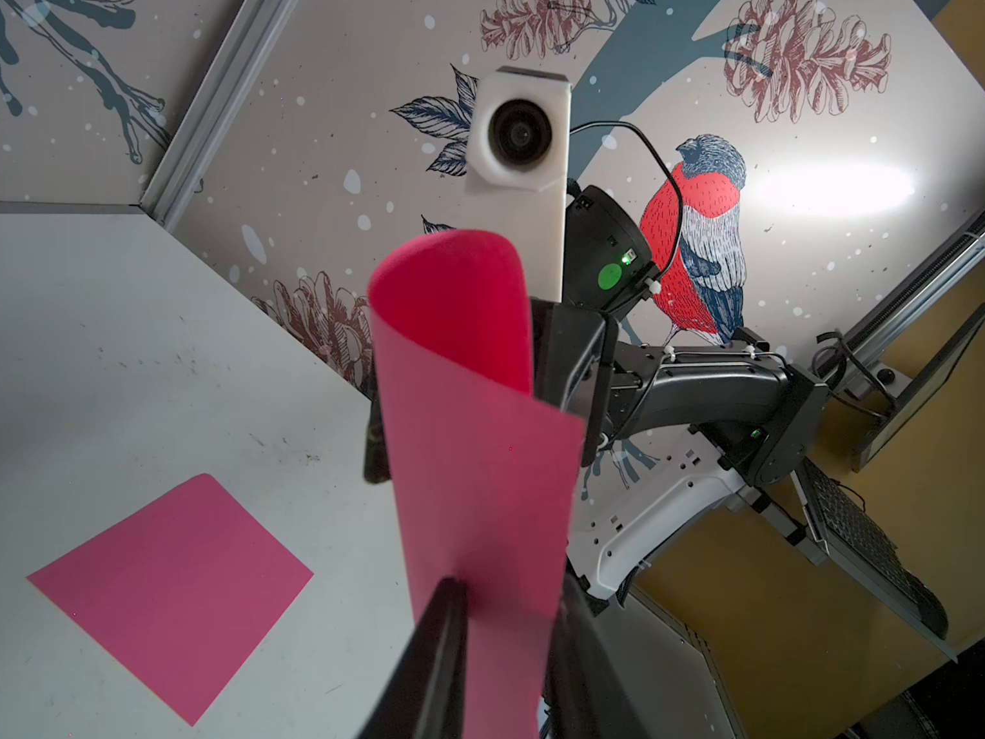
Query: Before grasping the pink paper near (180,585), does the gripper need to go left?
Result: yes
Query: Looking at this photo, what's the depth of the pink paper near (180,585)?
Result: 34.6 cm
